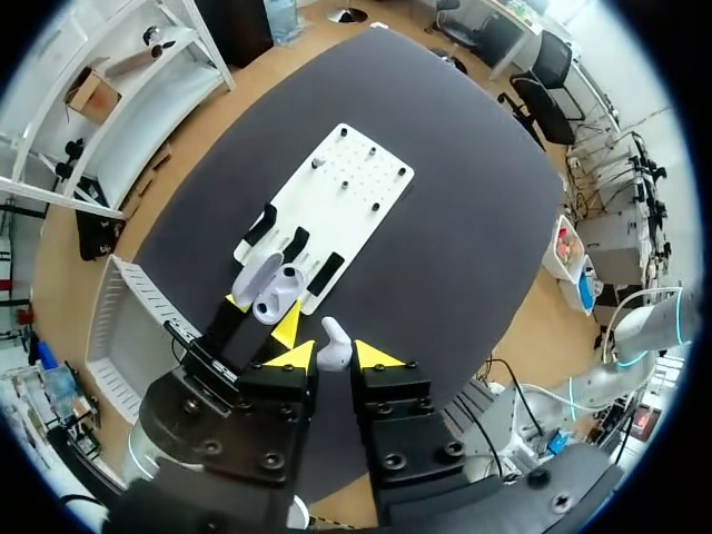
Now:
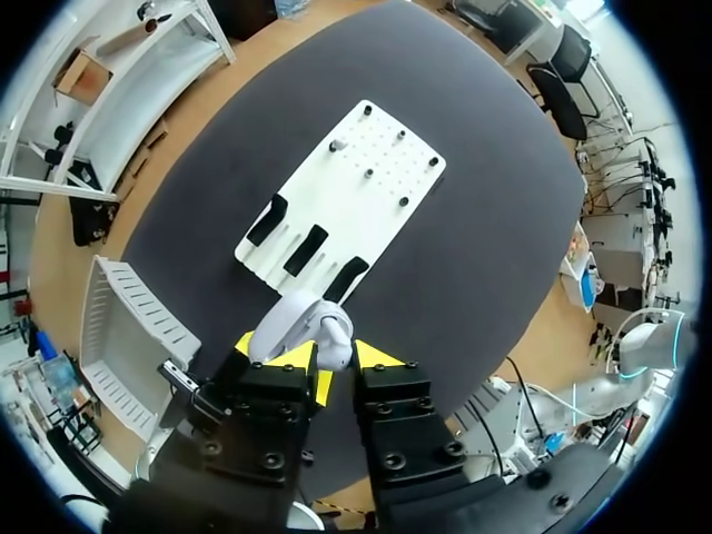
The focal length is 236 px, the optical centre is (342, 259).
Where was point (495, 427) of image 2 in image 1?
[490, 426]
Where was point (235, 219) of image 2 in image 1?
[234, 226]
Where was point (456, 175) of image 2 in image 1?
[426, 182]
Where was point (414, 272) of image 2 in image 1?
[389, 268]
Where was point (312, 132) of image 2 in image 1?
[298, 153]
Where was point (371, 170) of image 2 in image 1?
[346, 182]
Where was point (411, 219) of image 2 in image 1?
[383, 222]
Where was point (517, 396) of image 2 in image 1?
[512, 395]
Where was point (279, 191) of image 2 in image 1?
[271, 201]
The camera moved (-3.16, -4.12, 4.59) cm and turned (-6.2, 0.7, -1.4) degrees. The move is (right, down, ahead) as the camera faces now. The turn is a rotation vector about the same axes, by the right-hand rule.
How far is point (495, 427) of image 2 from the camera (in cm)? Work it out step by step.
Match in image 1: (490, 426)
Lens distortion: too large to triangulate
Depth by eye ≈ 36.4 cm
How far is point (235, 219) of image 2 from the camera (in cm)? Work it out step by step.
Match in image 1: (234, 226)
Lens distortion: too large to triangulate
Depth by eye ≈ 30.2 cm
